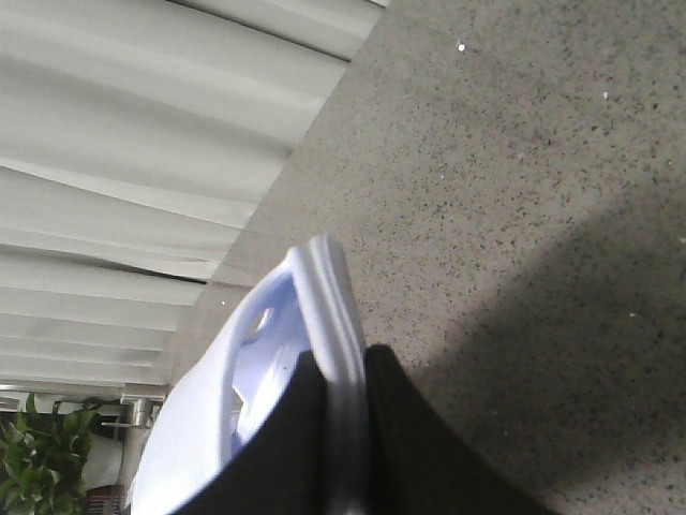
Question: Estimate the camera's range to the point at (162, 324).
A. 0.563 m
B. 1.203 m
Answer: B

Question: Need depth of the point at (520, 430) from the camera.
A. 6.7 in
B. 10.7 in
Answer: B

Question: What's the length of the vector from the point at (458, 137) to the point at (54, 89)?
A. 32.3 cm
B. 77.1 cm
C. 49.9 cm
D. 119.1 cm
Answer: C

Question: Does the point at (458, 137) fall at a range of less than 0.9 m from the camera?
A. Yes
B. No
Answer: A

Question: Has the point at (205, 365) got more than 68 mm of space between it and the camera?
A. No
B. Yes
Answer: B

